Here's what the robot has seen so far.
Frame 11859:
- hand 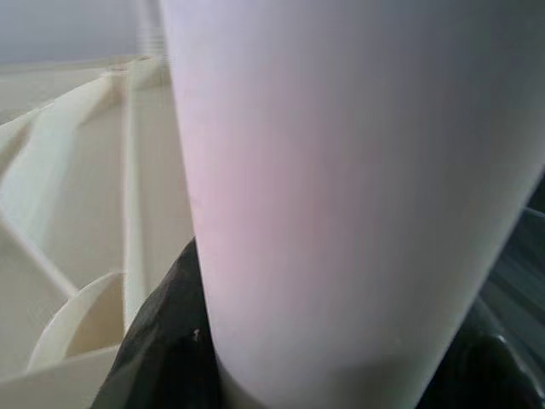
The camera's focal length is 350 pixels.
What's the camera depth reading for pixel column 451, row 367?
6 centimeters
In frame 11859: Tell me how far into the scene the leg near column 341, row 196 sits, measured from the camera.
5 centimeters
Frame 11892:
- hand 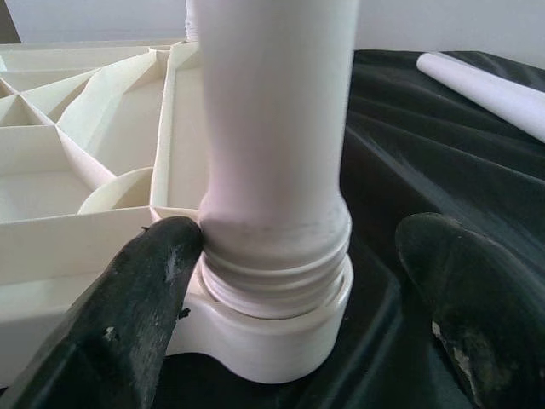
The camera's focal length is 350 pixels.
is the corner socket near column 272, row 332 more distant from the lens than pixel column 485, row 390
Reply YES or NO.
YES
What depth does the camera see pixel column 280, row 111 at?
7 centimeters
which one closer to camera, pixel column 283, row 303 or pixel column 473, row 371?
pixel column 473, row 371
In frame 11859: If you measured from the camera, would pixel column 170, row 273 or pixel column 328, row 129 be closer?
pixel column 328, row 129
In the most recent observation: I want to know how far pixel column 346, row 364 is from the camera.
14 centimeters
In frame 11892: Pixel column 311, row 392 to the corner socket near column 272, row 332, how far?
4 centimeters
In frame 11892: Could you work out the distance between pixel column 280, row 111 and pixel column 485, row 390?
7 centimeters
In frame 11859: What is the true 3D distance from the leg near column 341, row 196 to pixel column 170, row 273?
4 centimeters
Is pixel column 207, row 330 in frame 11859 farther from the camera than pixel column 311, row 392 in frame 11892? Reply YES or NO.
NO
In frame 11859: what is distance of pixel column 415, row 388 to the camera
6 centimeters
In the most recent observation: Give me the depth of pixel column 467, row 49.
58 centimeters
